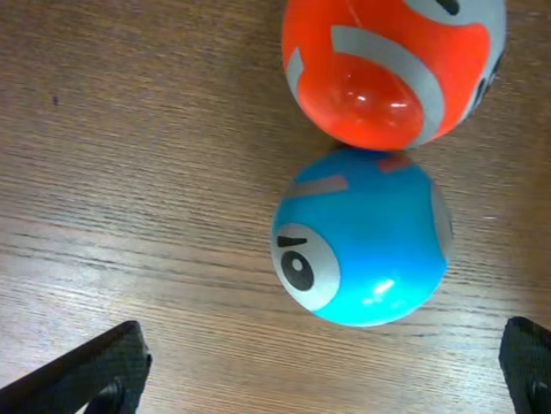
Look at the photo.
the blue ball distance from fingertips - 3 cm
